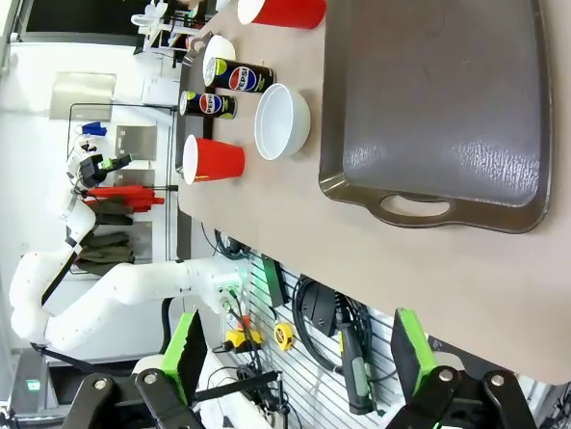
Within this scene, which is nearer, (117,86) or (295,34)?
(295,34)

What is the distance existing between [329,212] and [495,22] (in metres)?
0.32

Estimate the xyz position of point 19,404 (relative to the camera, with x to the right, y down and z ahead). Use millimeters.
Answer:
(-2992, 2097, 2663)

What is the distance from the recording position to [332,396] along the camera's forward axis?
27.53 inches

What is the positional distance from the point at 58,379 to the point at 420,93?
5.15m

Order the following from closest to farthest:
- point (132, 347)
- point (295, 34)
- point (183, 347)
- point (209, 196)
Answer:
point (183, 347) < point (295, 34) < point (209, 196) < point (132, 347)

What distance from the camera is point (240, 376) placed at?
0.99 meters

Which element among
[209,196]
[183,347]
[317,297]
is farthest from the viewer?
[209,196]

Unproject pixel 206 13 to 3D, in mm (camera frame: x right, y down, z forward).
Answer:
(-656, -1658, 2508)

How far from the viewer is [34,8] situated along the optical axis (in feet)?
8.61

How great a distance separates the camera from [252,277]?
1009 mm

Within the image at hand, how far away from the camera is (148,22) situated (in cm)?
237.7

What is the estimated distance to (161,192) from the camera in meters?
3.74

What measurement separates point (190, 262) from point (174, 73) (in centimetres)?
321.5

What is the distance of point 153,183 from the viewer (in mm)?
3737

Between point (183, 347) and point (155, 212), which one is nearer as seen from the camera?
point (183, 347)

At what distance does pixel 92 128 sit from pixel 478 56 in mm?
3858

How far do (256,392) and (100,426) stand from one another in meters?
1.01

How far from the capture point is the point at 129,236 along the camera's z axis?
3.58 metres

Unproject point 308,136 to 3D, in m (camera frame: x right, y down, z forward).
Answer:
(0.034, -0.115, 0.508)

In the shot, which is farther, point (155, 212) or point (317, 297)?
point (155, 212)

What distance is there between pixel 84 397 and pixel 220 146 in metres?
0.64

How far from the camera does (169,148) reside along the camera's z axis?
375.8 cm
